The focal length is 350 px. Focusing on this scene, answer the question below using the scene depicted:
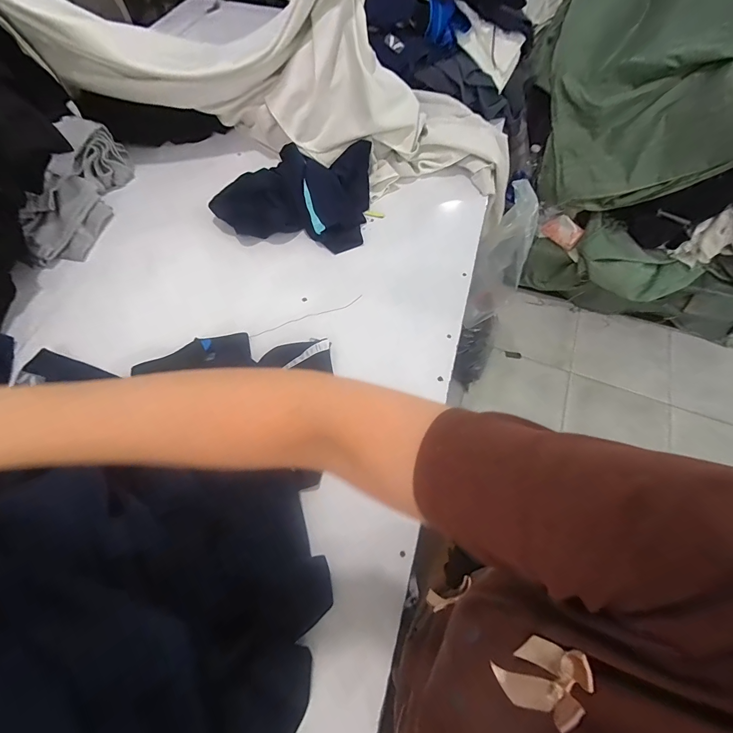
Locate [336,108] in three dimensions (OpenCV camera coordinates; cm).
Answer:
(-6.9, -60.4, 82.1)

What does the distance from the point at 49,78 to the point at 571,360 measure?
1.81 m

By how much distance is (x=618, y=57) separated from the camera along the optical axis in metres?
1.10

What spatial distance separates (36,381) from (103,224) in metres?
0.40

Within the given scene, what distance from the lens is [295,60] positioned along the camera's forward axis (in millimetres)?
799

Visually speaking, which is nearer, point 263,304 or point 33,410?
point 33,410

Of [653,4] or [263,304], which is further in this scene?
[653,4]

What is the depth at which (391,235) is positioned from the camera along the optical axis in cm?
81.1

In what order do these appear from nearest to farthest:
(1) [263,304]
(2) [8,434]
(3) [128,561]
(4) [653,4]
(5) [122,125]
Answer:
(2) [8,434], (3) [128,561], (1) [263,304], (5) [122,125], (4) [653,4]

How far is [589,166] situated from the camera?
1231 mm

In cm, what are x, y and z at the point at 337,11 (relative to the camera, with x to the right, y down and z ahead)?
(-6.1, -74.4, 73.8)

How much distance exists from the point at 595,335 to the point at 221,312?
1.50 meters

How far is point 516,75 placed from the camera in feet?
3.38

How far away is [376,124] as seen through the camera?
78.6 centimetres

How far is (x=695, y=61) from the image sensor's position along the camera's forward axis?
103.3cm

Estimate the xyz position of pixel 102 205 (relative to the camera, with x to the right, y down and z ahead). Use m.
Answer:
(-0.623, -0.379, 0.830)

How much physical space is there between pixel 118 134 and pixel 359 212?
0.67 metres

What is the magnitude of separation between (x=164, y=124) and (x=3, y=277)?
1.805 feet

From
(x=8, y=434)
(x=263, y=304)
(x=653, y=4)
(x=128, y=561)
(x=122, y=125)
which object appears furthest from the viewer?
(x=653, y=4)

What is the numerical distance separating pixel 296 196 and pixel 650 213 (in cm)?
126.7

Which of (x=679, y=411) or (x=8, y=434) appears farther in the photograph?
(x=679, y=411)

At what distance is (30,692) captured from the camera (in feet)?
0.84

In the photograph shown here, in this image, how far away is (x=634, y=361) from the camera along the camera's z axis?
4.829ft
